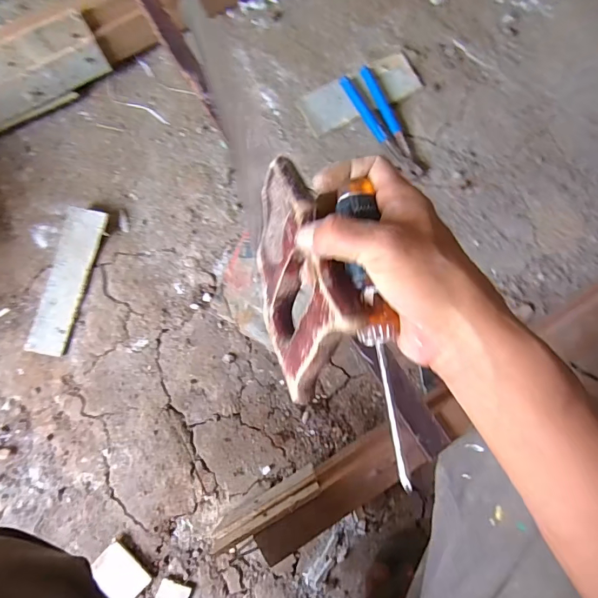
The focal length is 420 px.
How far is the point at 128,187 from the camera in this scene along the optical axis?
29.61 inches

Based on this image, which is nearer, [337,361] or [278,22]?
[337,361]

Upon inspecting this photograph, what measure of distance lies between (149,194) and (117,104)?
7.62 inches

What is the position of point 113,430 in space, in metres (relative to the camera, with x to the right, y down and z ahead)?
(-0.285, 0.202, 0.652)

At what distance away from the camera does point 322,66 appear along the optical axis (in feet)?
2.591

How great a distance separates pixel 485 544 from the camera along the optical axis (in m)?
0.305

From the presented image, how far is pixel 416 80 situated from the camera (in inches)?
30.52

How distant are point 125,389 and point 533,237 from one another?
0.716m

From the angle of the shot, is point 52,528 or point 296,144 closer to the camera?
point 52,528

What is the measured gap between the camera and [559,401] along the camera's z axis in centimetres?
22.4

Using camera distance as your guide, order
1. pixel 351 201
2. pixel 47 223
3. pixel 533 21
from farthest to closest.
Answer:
pixel 533 21 > pixel 47 223 > pixel 351 201

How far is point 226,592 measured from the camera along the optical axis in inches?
23.91

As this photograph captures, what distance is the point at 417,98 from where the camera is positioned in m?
0.779

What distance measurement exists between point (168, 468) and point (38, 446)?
8.38 inches

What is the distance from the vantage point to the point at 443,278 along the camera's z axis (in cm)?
22.5

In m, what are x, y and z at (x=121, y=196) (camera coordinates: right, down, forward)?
(-0.313, -0.180, 0.747)

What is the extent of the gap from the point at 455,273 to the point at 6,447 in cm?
73.6

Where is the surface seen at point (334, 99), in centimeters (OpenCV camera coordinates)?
(6.5, -35.8, 76.3)

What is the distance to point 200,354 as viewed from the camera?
0.677m

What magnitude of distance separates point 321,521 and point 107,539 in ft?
1.065

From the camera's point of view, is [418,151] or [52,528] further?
[418,151]

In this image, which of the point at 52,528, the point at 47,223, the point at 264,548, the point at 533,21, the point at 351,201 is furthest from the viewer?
the point at 533,21

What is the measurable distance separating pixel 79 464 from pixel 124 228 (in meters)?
0.383
